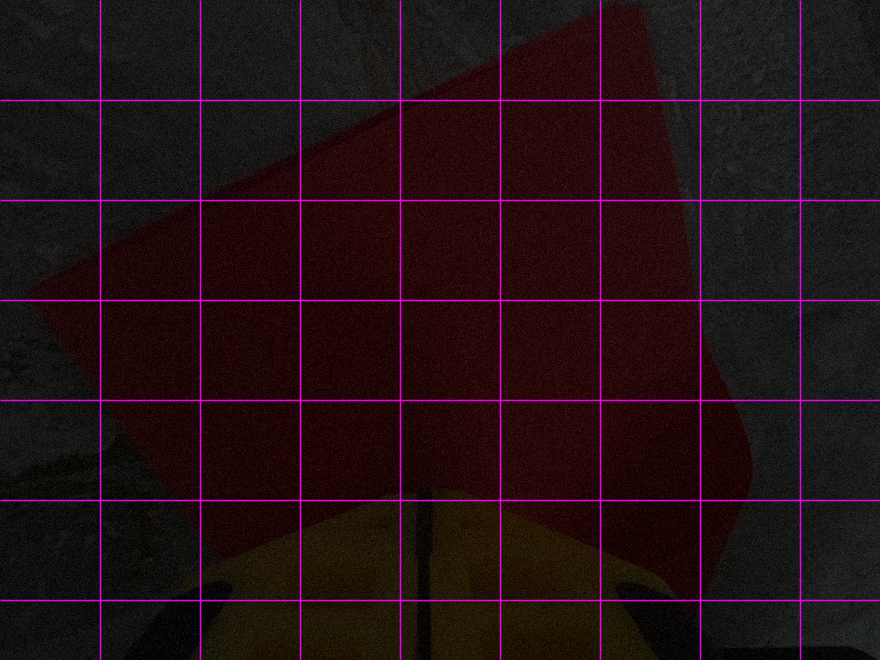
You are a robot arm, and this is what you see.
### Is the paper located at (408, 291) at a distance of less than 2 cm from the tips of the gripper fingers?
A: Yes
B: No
B

